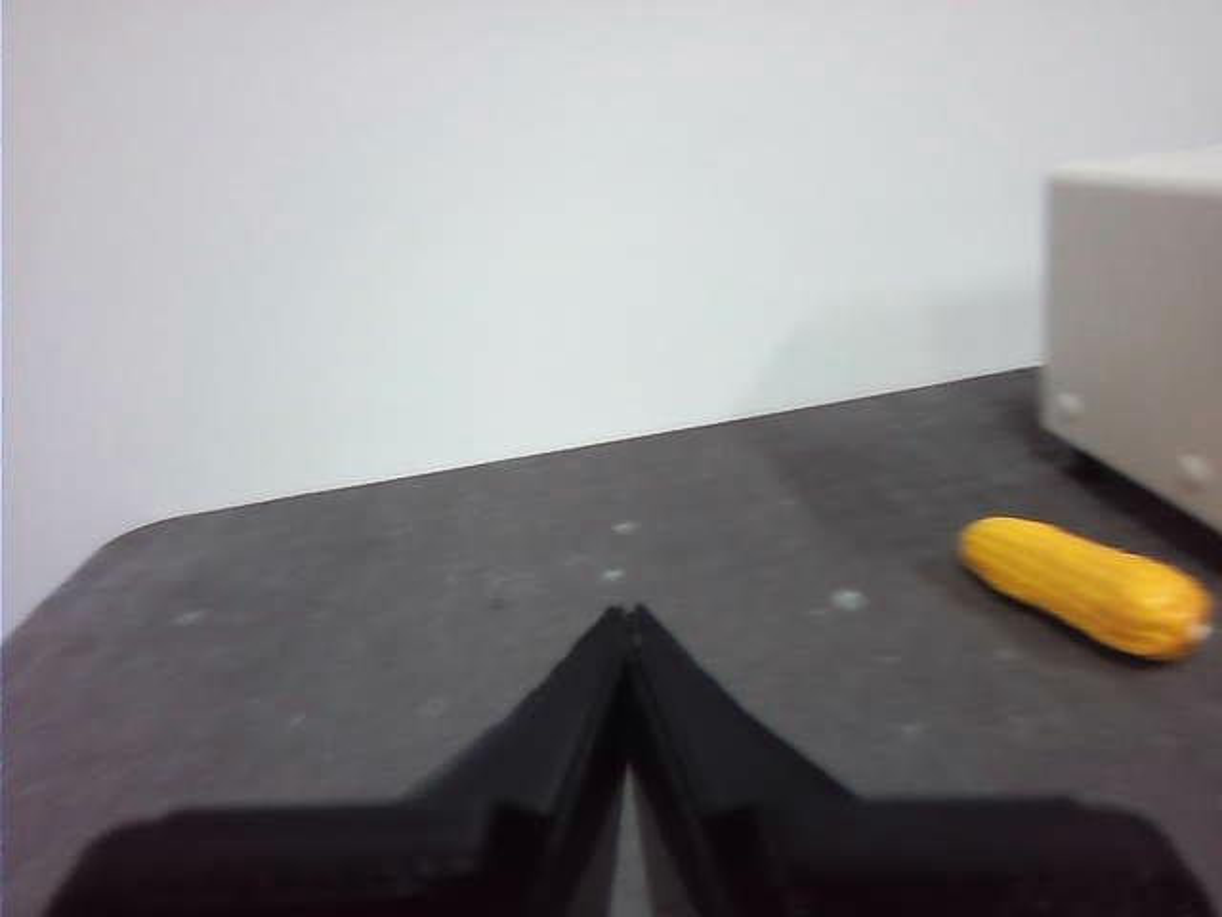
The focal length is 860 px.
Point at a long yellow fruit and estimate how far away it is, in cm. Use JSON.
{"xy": [1135, 602], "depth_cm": 39.0}
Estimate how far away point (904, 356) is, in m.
0.814
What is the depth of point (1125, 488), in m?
0.569
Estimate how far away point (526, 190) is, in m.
0.719
